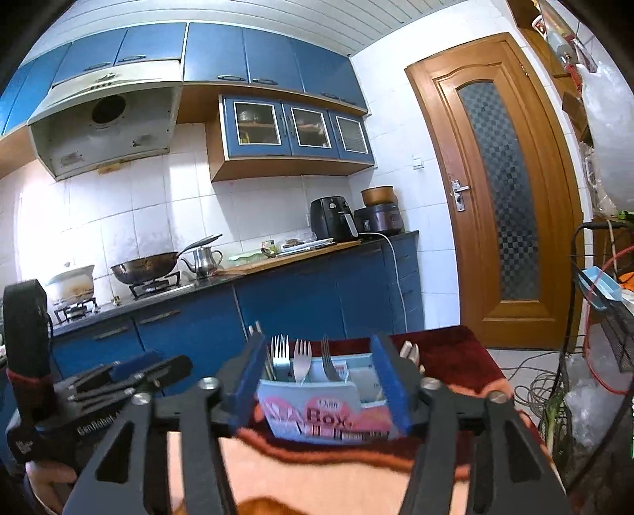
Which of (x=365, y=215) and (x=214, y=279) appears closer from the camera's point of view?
(x=214, y=279)

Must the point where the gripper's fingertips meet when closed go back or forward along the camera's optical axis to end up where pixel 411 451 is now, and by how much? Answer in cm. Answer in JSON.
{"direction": "forward", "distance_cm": 9.3}

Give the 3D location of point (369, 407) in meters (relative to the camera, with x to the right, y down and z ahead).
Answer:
(0.060, 0.154, 0.250)

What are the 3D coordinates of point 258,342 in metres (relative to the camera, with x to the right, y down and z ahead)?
(-0.029, 0.034, 0.115)

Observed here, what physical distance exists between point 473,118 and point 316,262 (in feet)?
3.98

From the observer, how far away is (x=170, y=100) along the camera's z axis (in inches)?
29.59

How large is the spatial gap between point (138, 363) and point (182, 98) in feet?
4.25

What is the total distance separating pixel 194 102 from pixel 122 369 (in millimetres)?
1344

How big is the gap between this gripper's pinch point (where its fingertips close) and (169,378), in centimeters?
11.5

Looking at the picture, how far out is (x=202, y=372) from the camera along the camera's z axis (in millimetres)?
741

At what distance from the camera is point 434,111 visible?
1.08 meters

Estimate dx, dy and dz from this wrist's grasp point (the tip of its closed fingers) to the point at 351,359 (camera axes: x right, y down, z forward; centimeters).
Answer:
(4.4, 7.6, 18.1)

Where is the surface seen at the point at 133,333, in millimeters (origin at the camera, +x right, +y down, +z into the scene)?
(-593, 189, 599)

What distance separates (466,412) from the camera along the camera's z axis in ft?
0.21

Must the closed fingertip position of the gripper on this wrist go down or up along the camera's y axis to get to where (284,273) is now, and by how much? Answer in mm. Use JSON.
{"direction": "up", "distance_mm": 41}

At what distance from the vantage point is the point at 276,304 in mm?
927

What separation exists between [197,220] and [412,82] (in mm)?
1588

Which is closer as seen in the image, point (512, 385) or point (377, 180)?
point (512, 385)

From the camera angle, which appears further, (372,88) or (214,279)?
(372,88)

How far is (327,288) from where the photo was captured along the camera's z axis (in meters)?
1.08

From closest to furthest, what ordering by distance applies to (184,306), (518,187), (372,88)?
(184,306) < (518,187) < (372,88)

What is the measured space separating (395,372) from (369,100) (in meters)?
1.96

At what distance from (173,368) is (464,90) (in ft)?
5.47

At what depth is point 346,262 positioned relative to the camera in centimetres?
115.4

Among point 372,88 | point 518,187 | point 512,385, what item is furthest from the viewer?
point 372,88

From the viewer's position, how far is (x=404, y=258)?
1.46 meters

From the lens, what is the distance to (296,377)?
32.3cm
